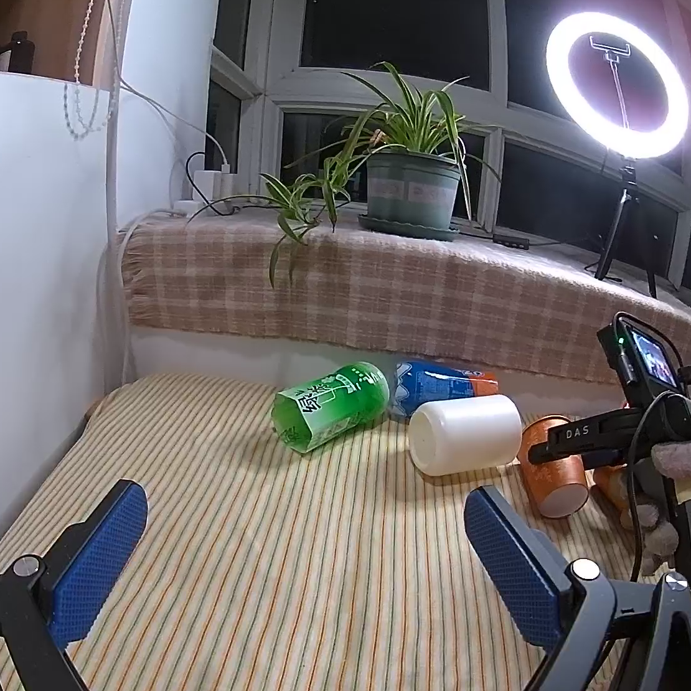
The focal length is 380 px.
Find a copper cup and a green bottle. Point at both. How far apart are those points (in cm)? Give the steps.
Copper cup: pixel (554, 485), depth: about 28.0 cm
Green bottle: pixel (309, 414), depth: about 35.0 cm
Offset across the image: about 22.9 cm
Depth offset = 35.0 - 28.0 = 7.0 cm
Distance = sqrt(offset across the image^2 + depth offset^2) = sqrt(22.9^2 + 7.0^2) = 23.9 cm
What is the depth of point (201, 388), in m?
0.480
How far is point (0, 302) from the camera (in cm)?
28.0
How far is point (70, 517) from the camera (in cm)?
27.0
